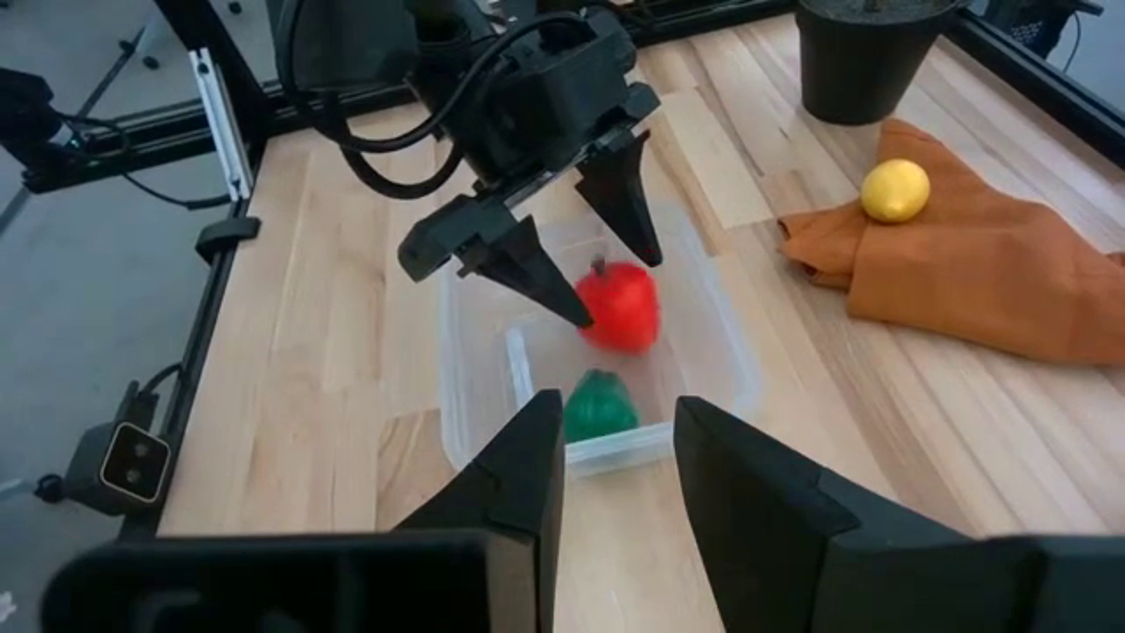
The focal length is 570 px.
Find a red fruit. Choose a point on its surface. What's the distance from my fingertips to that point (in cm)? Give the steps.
Where the fingertips would meet: at (615, 420), depth ≈ 10.9 cm
Red fruit: at (616, 289), depth ≈ 35.2 cm
Forward = object depth − fingertip depth = 35.2 − 10.9 = 24.3 cm
Right of the fingertips ≈ 2.4 cm
Down from the fingertips ≈ -3.9 cm
Total distance = √(forward² + right² + down²) = √(24.3² + 2.4² + (-3.9)²) = 24.7 cm
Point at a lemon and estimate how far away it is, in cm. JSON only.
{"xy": [897, 183], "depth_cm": 40.1}
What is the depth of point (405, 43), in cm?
23.8
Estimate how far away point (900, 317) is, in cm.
36.6
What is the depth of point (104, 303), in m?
1.859
